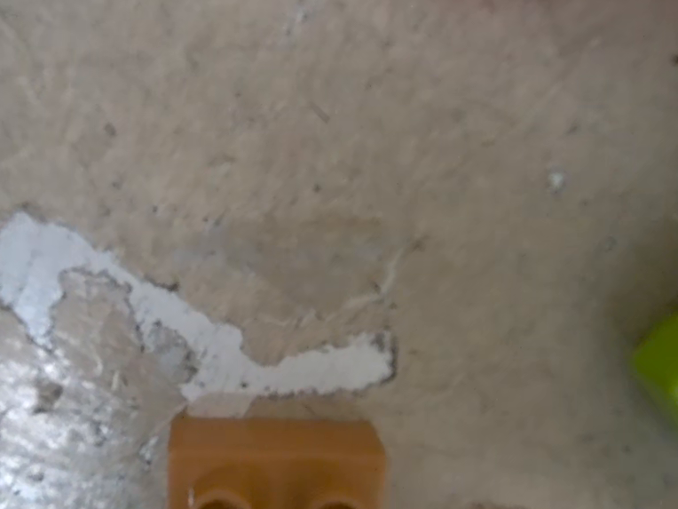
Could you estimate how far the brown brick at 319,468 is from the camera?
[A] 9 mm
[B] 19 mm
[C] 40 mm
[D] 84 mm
D
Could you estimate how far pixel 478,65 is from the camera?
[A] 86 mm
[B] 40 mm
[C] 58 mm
A
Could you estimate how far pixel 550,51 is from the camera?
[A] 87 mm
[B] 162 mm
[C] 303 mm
A
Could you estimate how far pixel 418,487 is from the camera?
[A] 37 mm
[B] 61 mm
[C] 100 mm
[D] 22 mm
C
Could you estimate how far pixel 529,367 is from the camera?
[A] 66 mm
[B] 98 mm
B
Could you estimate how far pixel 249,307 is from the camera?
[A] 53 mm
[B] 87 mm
B
